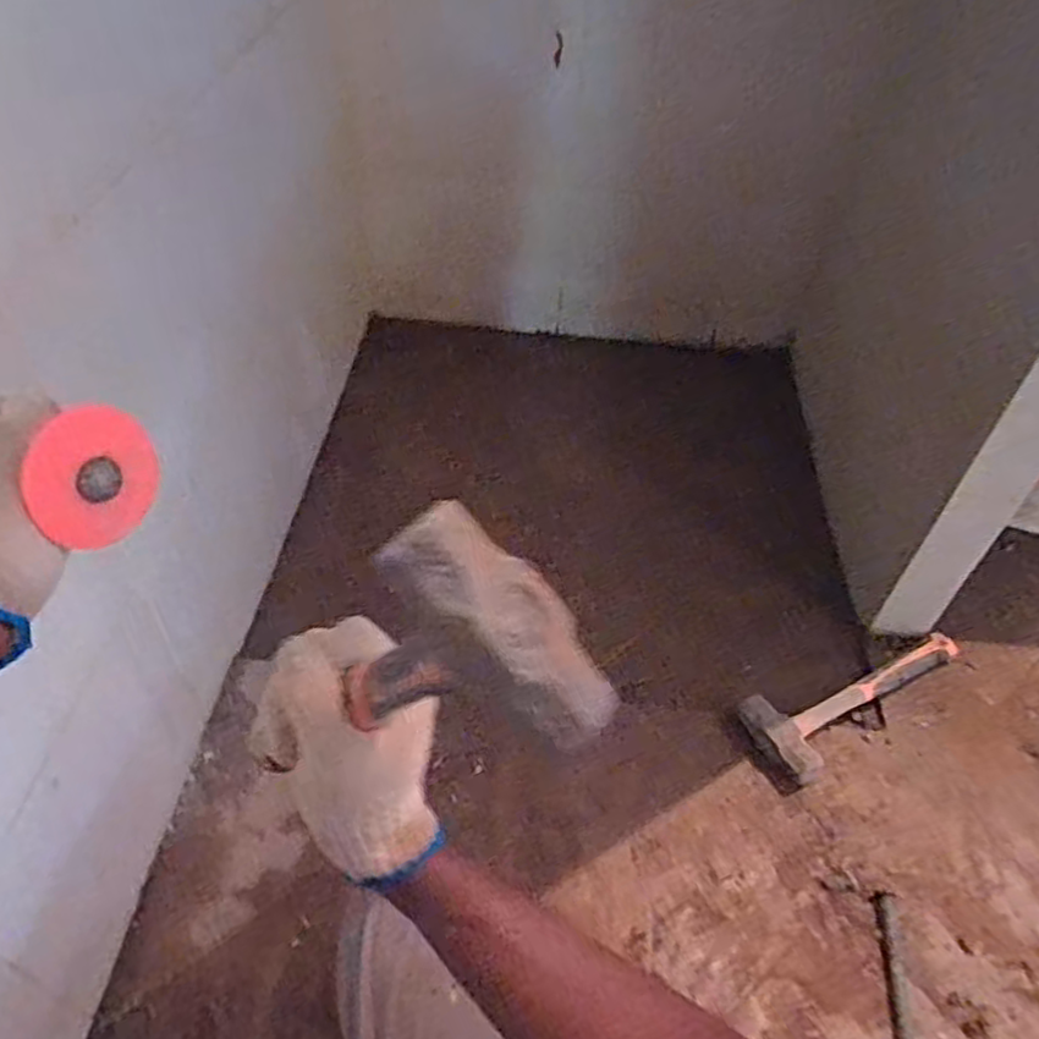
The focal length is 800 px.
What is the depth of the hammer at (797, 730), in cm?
110.7
